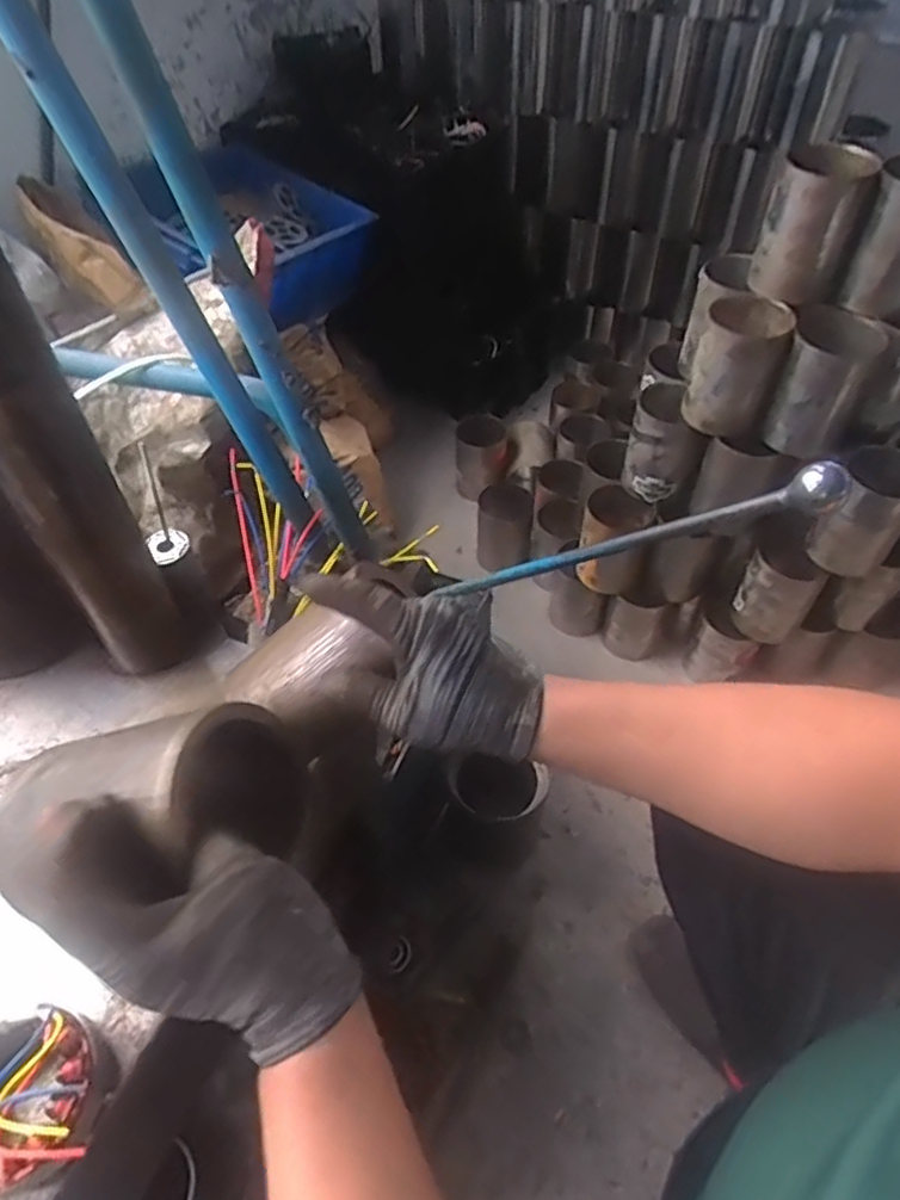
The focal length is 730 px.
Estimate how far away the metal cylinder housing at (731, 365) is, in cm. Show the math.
Edge pixels: (757, 296), (712, 437)
Actual size ~ 17.1 cm
Size in the image = sqrt((757 - 712)**2 + (437 - 296)**2) = 148 px
Distance = focal length * actual size / size in the image = 730 * 17.1 / 148 = 84.3 cm
